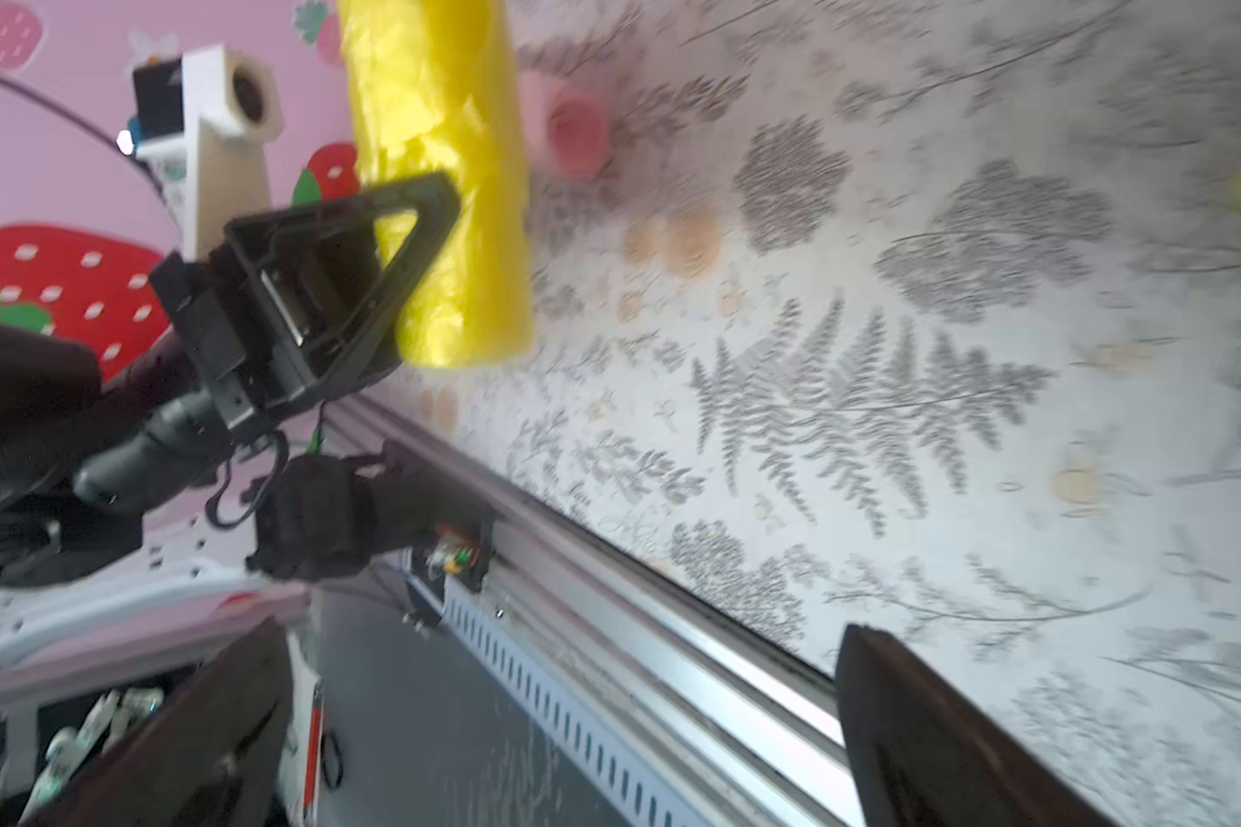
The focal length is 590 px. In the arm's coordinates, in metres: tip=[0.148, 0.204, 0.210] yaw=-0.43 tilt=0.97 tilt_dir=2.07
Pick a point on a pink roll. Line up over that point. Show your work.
Pink roll: at (569, 131)
Where the gripper would land: (967, 496)
Error right in the image ≈ -0.196 m
Error up in the image ≈ 0.184 m
Image right, in the arm's axes = (cos(yaw), sin(yaw)) = (cos(-0.43), sin(-0.43)) = (0.909, -0.417)
Image up, in the arm's axes = (-sin(yaw), cos(yaw)) = (0.417, 0.909)
Move = error right × image right + error up × image up = -0.196 × (0.909, -0.417) + 0.184 × (0.417, 0.909) = (-0.101, 0.249) m
New position = tip + move = (0.148, 0.204) + (-0.101, 0.249) = (0.047, 0.453) m
Length of the move = √((-0.101)² + 0.249²) = 0.269 m
Lined up before moving (within 0.02 m)? 0.269 ≥ 0.02, so no
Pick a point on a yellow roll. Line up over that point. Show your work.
Yellow roll: at (439, 143)
Where the gripper would land: (967, 496)
Error right in the image ≈ -0.099 m
Error up in the image ≈ 0.117 m
Image right, in the arm's axes = (cos(yaw), sin(yaw)) = (cos(-0.43), sin(-0.43)) = (0.909, -0.417)
Image up, in the arm's axes = (-sin(yaw), cos(yaw)) = (0.417, 0.909)
Move = error right × image right + error up × image up = -0.099 × (0.909, -0.417) + 0.117 × (0.417, 0.909) = (-0.041, 0.148) m
New position = tip + move = (0.148, 0.204) + (-0.041, 0.148) = (0.107, 0.352) m
Length of the move = √((-0.041)² + 0.148²) = 0.154 m
Lined up before moving (within 0.02 m)? 0.154 ≥ 0.02, so no
